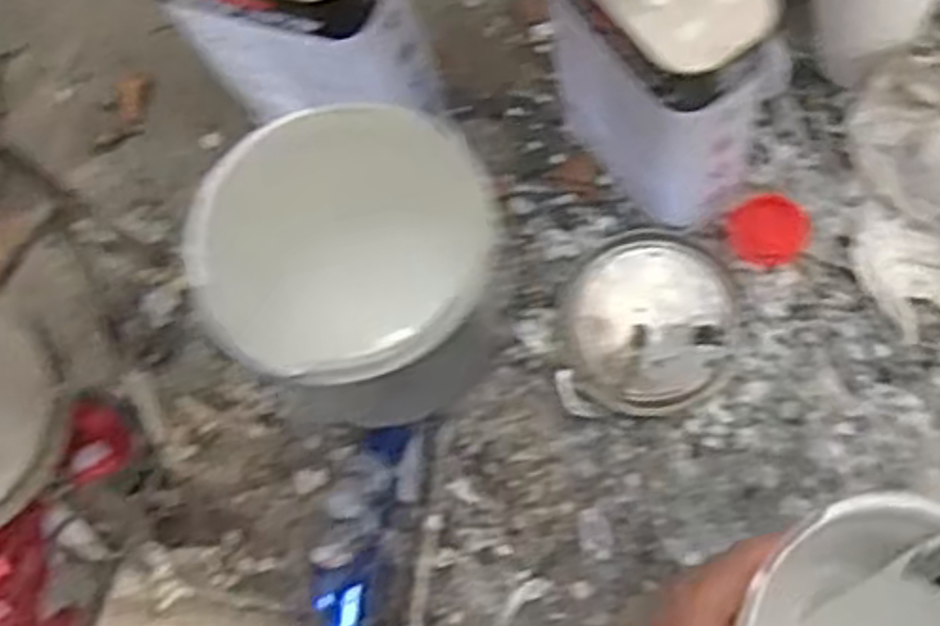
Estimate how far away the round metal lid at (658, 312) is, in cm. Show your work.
Edges: (647, 229), (647, 418)
True span ≈ 10.1 cm
Span in the image = 418 - 229 = 189 px
Focal length ≈ 1100 px
Distance = focal length * true span / span in the image = 1100 * 10.1 / 189 = 58.8 cm
